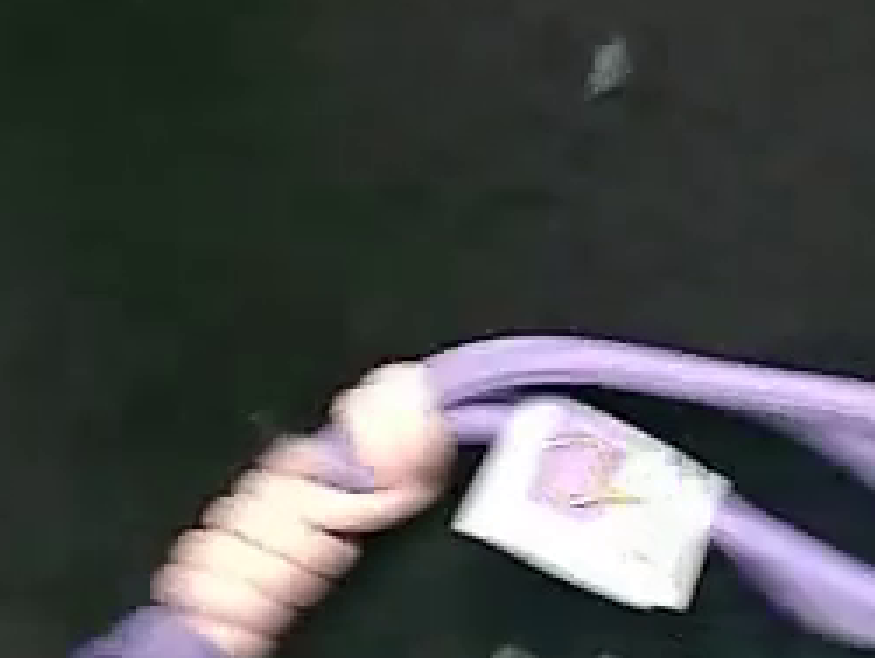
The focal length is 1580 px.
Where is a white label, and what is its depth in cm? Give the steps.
Location: (593, 502)
Edges: (486, 455), (705, 549)
Apparent size = sqrt((705 - 486)^2 + (549 - 455)^2) = 238 px
Actual size ≈ 3.4 cm
Distance from the camera = focal length * actual size / apparent size = 1580 * 3.4 / 238 = 22.6 cm
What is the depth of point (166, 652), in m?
0.225
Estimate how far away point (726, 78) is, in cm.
25.1
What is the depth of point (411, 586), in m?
0.235
